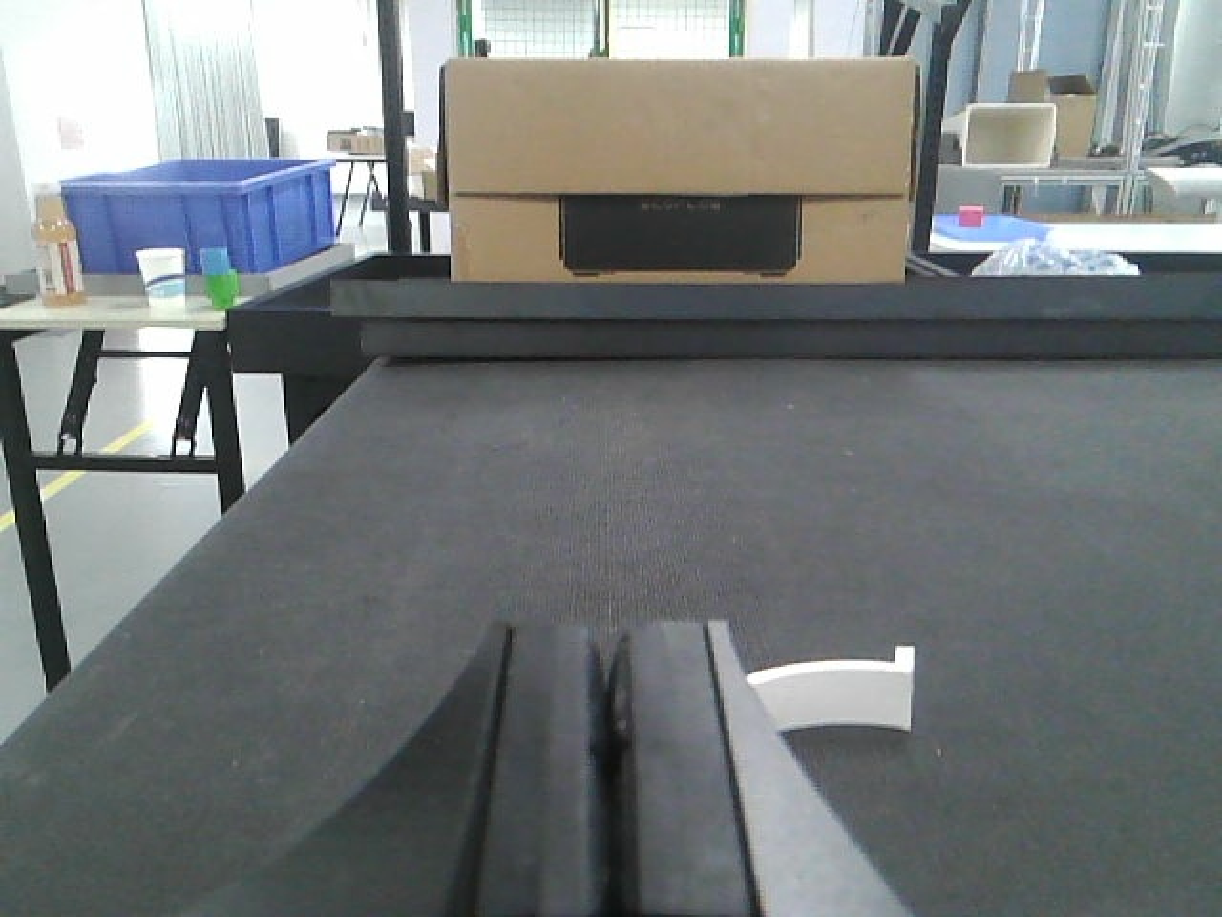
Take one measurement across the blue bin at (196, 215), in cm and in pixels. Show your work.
Actual size ≈ 41.1 cm
Endpoints: (69, 215), (331, 215)
Apparent size = 331 - 69 = 262 px
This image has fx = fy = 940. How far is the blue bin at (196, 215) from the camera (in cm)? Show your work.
Distance = focal length * actual size / apparent size = 940 * 41.1 / 262 = 147.5 cm
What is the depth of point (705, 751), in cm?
8.5
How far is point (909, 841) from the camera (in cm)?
32.7
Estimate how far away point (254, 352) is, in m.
1.272
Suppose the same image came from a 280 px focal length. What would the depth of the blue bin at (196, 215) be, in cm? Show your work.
Distance = focal length * actual size / apparent size = 280 * 41.1 / 262 = 43.9 cm
